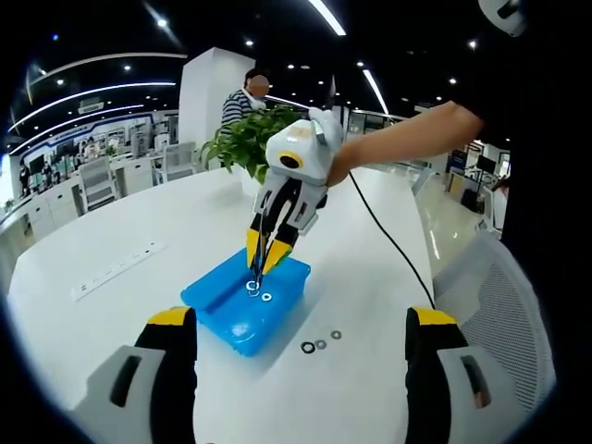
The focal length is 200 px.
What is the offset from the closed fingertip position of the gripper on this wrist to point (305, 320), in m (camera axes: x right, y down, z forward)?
(0.005, 0.086, 0.147)

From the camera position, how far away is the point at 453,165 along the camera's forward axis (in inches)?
171.77

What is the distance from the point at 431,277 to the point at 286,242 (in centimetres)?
35.0

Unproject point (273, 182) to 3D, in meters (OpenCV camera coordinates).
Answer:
(-0.035, -0.052, 0.249)

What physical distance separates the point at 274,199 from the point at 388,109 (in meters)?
6.307

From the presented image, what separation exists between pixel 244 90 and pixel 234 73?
2100mm

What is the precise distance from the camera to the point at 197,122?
2.612 m

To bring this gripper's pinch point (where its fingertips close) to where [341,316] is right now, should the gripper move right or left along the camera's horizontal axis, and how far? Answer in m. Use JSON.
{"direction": "right", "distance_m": 0.061}

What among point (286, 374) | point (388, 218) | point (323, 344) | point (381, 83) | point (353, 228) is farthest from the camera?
point (381, 83)

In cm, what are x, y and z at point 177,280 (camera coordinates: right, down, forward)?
(-22.7, 10.7, 29.8)

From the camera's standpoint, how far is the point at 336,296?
31.1 centimetres

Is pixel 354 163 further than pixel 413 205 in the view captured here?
No

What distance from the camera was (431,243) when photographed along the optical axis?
204.5 cm

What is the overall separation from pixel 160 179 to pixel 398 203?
262.6 cm

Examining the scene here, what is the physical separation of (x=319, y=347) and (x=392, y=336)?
11.4 cm

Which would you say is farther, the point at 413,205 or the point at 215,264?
the point at 413,205

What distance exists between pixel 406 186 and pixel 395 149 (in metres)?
1.101

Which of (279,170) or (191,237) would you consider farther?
(191,237)

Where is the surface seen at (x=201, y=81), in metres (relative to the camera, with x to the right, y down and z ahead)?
(-1.631, -2.326, 2.289)

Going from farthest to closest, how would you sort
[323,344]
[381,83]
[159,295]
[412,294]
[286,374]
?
[381,83] → [412,294] → [159,295] → [323,344] → [286,374]

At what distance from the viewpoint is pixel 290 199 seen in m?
0.272

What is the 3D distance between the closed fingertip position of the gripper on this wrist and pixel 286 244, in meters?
0.117

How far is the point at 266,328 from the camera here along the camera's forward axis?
0.216m

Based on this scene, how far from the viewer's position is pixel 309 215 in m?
0.233

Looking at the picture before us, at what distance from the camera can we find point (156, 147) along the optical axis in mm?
2537

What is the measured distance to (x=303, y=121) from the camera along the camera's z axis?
7.78 inches

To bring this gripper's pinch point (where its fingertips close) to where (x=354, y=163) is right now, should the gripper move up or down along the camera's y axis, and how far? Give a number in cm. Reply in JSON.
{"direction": "up", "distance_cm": 14.8}
